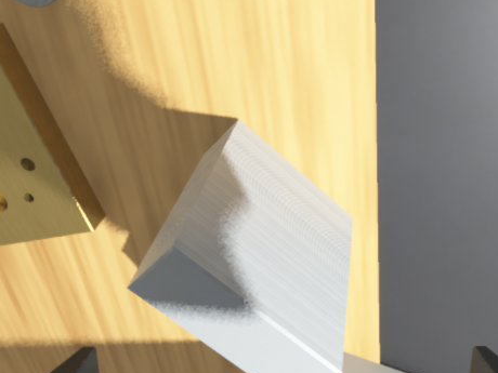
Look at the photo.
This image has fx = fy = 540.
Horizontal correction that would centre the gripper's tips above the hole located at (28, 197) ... 12 centimetres
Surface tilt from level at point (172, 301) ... 0°
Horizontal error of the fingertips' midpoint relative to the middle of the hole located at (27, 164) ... 12 centimetres
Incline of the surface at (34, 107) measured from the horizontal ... 90°
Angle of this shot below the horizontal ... 55°
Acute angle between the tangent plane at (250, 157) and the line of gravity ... 0°
